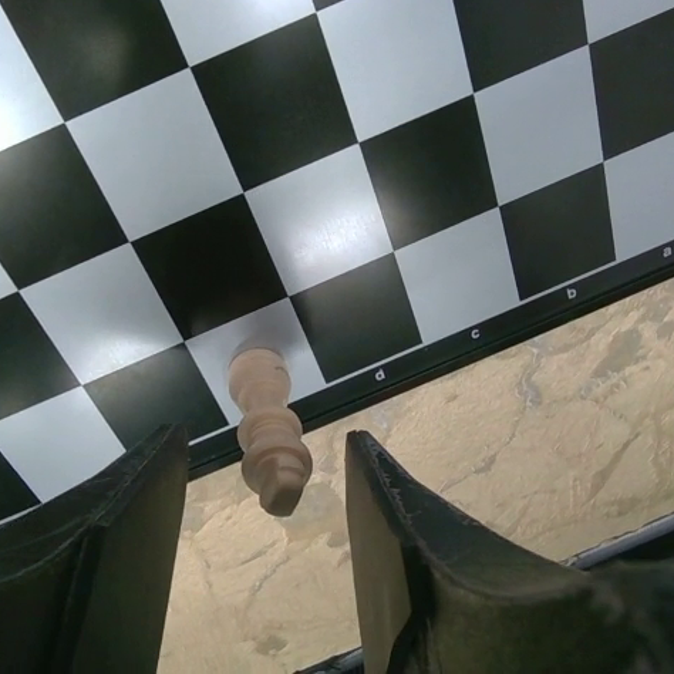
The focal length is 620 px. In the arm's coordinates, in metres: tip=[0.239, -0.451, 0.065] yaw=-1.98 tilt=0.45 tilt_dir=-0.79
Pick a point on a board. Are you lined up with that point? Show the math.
Board: at (51, 194)
Spot straight below the gripper: (266, 436)
Gap right in the image ≈ -0.047 m
Gap up in the image ≈ 0.053 m
Image right, in the arm's axes = (cos(yaw), sin(yaw)) = (cos(-1.98), sin(-1.98)) = (-0.398, -0.917)
Image up, in the arm's axes = (-sin(yaw), cos(yaw)) = (0.917, -0.398)
Move = gap right × image right + gap up × image up = -0.047 × (-0.398, -0.917) + 0.053 × (0.917, -0.398) = (0.067, 0.022) m
Target = tip + move = (0.239, -0.451) + (0.067, 0.022) = (0.306, -0.429) m
Distance to move = √(0.067² + 0.022²) = 0.071 m
Lined up (within 0.02 m)? 0.071 ≥ 0.02, so no
